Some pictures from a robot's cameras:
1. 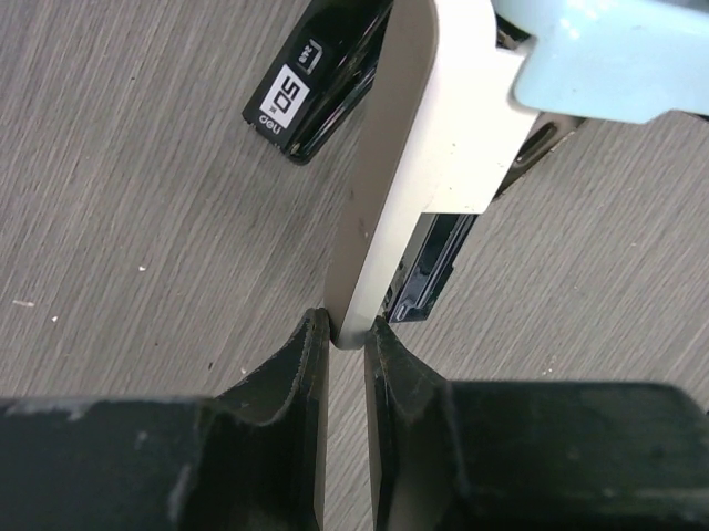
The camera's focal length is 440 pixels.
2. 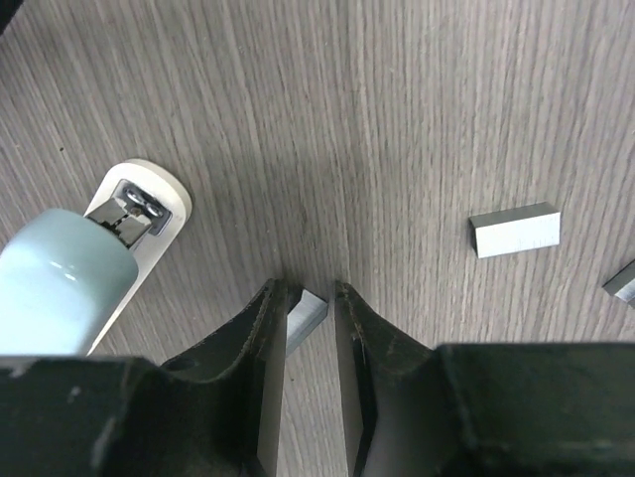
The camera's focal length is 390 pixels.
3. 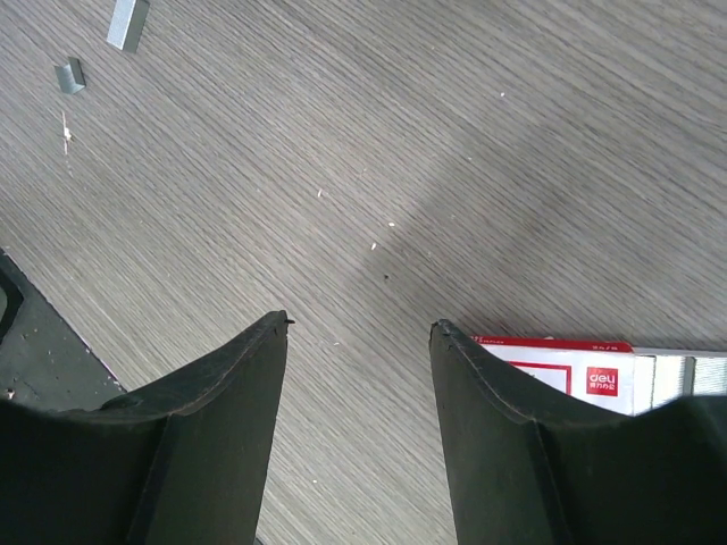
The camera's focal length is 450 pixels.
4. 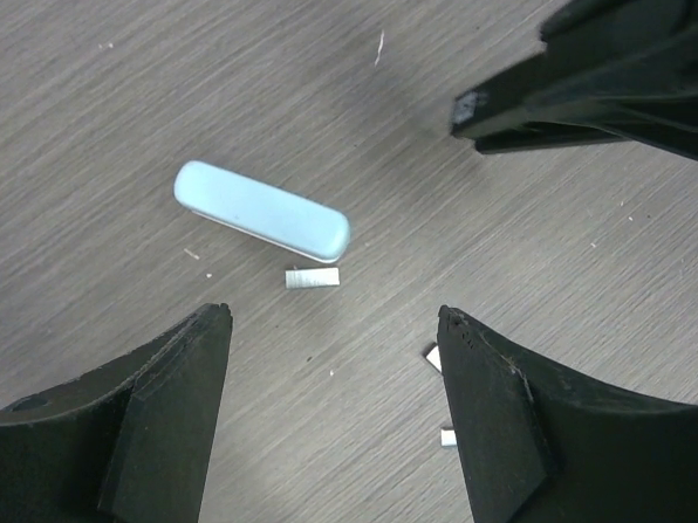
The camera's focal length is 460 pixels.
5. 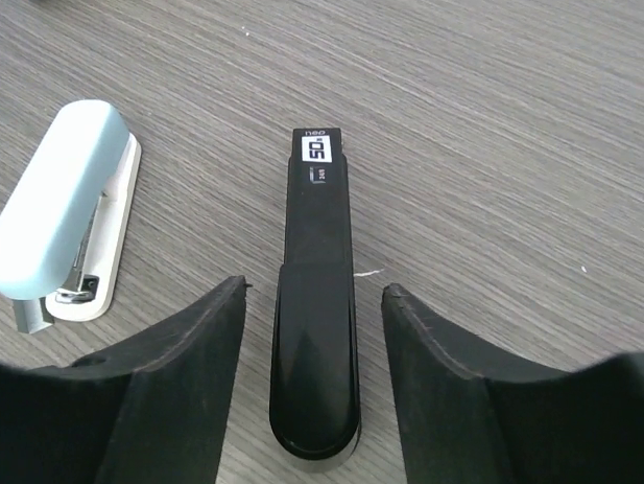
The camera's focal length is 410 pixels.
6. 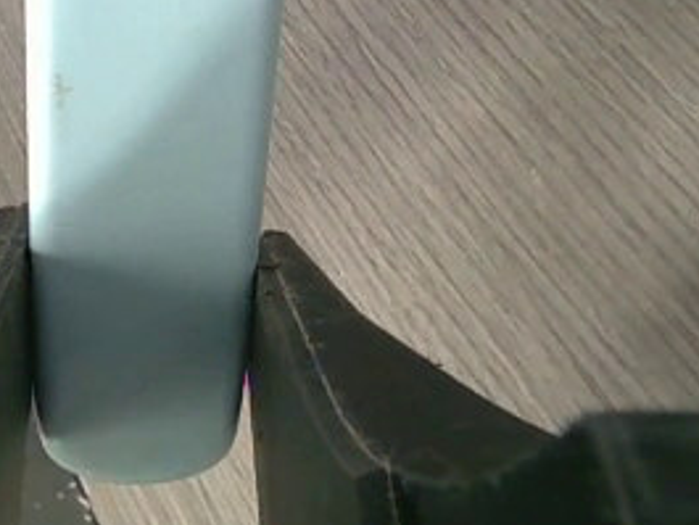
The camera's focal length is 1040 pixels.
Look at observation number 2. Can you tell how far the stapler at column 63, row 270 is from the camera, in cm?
9.0
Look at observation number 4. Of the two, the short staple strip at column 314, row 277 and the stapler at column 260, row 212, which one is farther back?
short staple strip
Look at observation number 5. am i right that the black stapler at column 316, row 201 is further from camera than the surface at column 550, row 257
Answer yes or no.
no
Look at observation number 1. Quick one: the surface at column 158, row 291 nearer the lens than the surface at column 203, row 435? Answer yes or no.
no
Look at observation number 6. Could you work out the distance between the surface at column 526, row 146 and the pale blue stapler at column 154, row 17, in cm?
11.8
